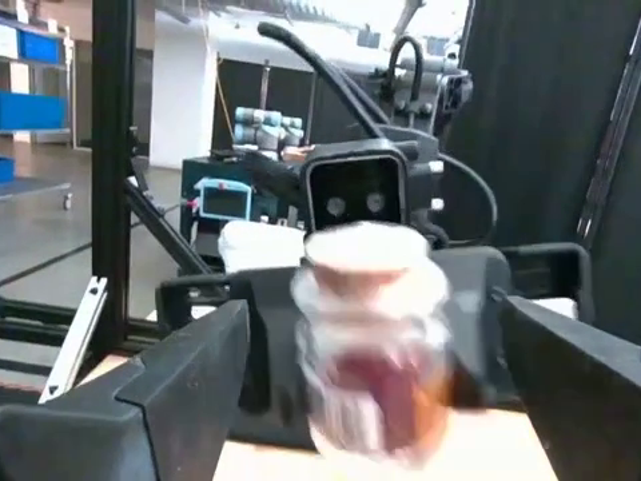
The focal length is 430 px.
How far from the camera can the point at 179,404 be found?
0.231 ft

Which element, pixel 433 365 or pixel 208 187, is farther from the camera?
pixel 208 187

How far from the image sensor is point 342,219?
8.14 inches

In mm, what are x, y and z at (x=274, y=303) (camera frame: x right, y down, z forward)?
(-17, 23, 159)

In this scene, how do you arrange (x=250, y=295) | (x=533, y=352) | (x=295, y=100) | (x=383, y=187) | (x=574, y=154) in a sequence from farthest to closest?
1. (x=295, y=100)
2. (x=574, y=154)
3. (x=383, y=187)
4. (x=250, y=295)
5. (x=533, y=352)

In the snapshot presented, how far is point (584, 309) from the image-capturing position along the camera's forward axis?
0.584 feet

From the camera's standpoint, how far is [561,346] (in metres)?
0.08

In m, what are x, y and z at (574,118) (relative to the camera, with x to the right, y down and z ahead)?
(0.679, -0.326, 1.135)

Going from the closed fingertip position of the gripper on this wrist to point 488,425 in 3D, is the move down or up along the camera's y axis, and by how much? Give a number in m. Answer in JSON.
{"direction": "down", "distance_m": 0.211}

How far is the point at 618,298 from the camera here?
3.739ft

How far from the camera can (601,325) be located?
3.814 feet

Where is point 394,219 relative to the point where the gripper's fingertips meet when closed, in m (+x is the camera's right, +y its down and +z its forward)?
(0.022, -0.029, 0.095)

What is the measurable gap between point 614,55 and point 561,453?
1310 millimetres

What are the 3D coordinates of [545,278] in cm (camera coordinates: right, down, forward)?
(9.9, 1.7, 18.8)

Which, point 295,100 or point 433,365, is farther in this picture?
point 295,100

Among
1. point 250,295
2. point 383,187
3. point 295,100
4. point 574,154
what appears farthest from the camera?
point 295,100

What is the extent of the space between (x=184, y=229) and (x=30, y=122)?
2202 millimetres

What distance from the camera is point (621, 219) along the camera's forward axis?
1.10m

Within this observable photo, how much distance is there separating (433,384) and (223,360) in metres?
0.05

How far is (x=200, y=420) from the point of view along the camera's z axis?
3.09 inches

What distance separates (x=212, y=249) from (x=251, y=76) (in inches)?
88.39

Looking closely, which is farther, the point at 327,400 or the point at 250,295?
the point at 250,295

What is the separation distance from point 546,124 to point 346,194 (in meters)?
1.20

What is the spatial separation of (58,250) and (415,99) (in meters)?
3.25

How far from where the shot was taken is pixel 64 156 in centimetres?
444.7

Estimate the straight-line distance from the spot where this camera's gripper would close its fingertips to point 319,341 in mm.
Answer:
15

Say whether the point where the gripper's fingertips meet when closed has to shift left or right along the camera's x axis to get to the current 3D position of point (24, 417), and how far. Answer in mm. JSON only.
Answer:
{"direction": "left", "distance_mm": 40}
